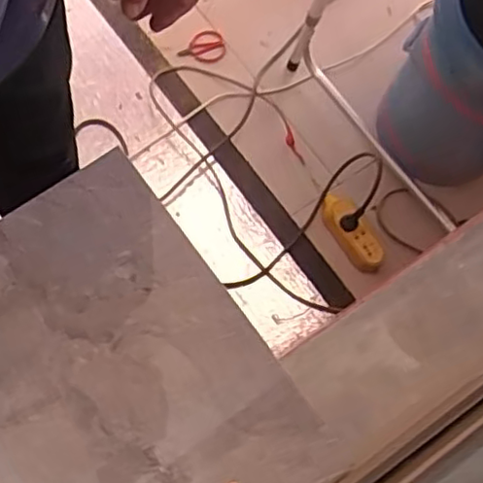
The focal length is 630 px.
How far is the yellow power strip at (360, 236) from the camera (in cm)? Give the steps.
Endpoints: (326, 197), (379, 270)
Physical size ≈ 17.7 cm
Apparent size = √((379 − 326)² + (270 − 197)²) = 90 px
Distance from the camera = focal length × physical size ÷ apparent size = 630 × 17.7 ÷ 90 = 123.9 cm
